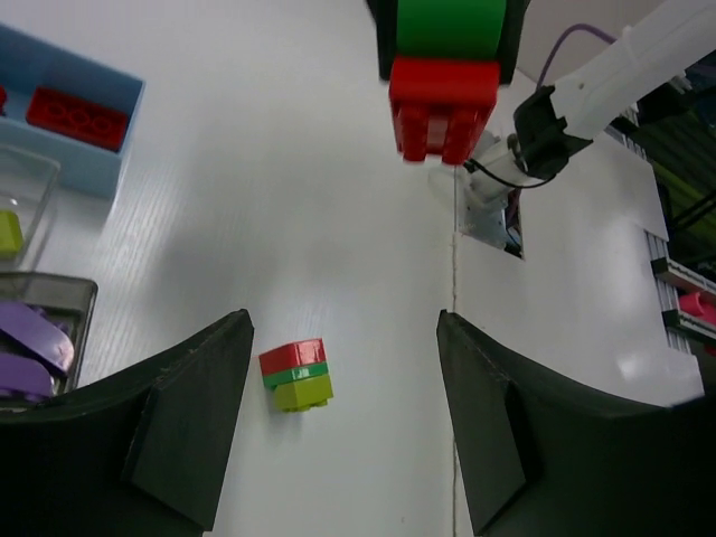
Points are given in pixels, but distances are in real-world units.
Prompt: distance between the spot at pixel <661, 171> and the spot at pixel <408, 205>?
Response: about 381.1 cm

Prompt: am i right that the red brick at <76, 118> is further from camera than the lime brick at <9, 233>
Response: yes

Prompt: depth from camera for the light blue bin at <78, 162>
Response: about 31.2 cm

Prompt: What's the length of the vector from the light blue bin at <78, 162> to the lime brick at <9, 233>?
Response: about 6.7 cm

Prompt: What's the depth of the spot at pixel <416, 264> in this frame?
Response: about 52.4 cm

